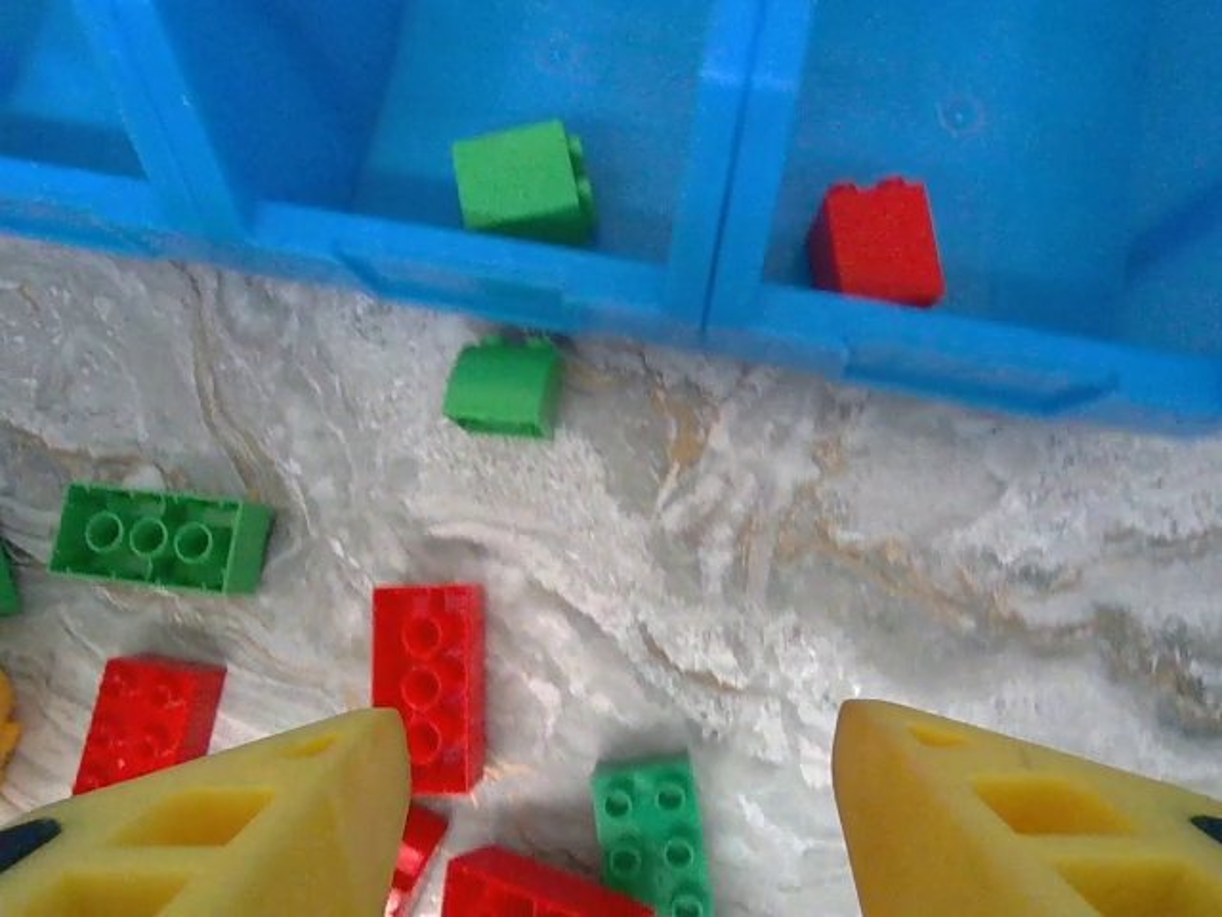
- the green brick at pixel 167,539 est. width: 3.2 centimetres.
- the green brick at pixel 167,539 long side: 6.7 centimetres.
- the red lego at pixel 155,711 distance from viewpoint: 24.1 centimetres.
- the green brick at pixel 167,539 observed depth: 24.6 centimetres.
